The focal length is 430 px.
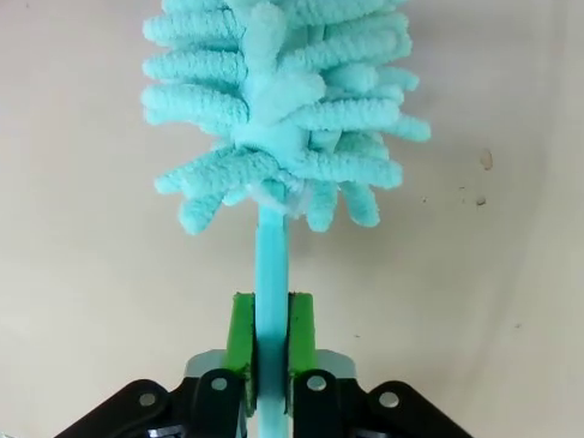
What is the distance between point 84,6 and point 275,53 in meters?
0.163

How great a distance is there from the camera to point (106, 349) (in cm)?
28.3

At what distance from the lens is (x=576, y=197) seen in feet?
0.671

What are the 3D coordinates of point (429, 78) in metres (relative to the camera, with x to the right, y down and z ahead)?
(0.066, -0.066, 0.193)

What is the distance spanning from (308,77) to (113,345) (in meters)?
0.255

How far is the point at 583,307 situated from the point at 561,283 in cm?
3.0

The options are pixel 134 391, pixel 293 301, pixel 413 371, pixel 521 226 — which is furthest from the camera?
pixel 413 371

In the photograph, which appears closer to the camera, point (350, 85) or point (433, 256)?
point (350, 85)

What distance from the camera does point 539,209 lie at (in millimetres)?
210

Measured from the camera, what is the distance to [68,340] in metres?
0.285

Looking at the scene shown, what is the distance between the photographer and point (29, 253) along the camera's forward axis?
0.260 meters

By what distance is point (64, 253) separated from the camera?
0.255 metres

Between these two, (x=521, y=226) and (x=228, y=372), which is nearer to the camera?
(x=228, y=372)

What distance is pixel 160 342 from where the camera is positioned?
0.273 m

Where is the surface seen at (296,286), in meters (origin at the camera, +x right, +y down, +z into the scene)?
(0.003, 0.038, 0.244)

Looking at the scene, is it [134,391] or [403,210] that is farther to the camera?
[403,210]

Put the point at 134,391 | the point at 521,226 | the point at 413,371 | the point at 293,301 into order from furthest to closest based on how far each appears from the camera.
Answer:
the point at 413,371 → the point at 521,226 → the point at 293,301 → the point at 134,391

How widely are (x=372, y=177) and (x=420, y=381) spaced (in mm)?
200

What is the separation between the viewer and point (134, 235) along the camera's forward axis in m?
0.243

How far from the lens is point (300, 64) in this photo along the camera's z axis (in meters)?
0.099

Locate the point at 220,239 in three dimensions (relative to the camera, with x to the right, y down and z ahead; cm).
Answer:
(-4.0, 1.1, 23.7)

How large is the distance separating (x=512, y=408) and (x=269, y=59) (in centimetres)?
29.3

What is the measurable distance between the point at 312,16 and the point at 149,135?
146mm
